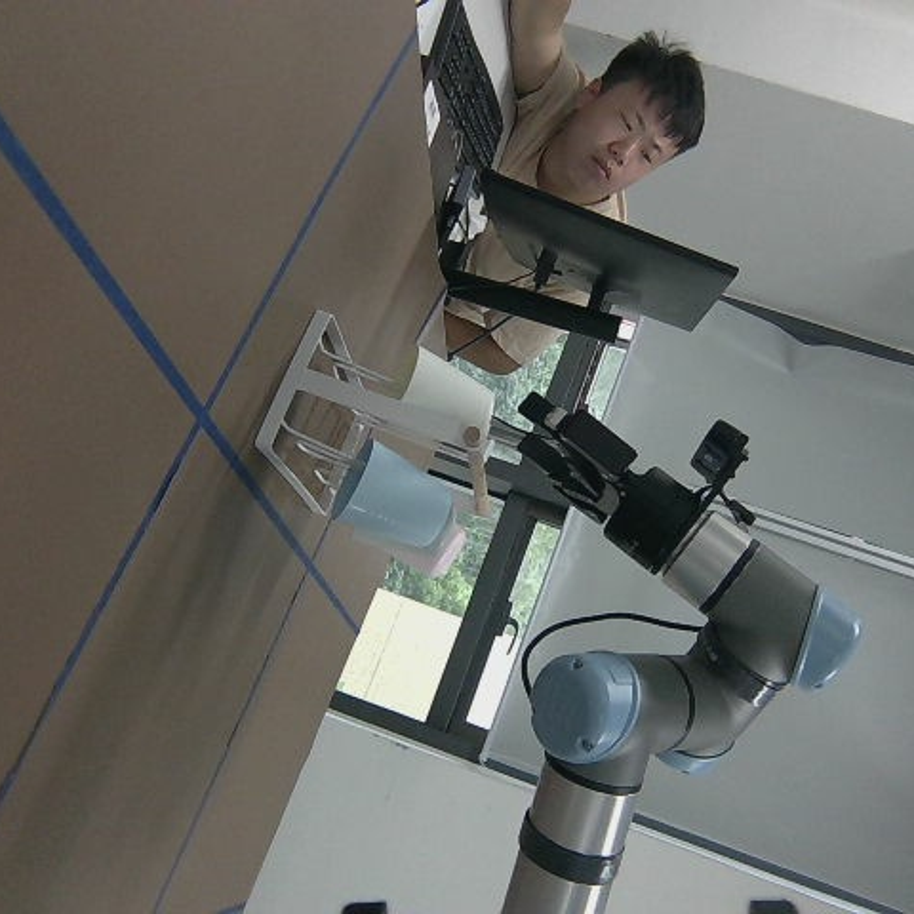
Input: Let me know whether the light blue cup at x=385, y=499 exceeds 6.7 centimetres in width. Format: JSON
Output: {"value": true}
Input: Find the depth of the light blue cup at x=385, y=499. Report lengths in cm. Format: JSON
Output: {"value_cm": 73.9}
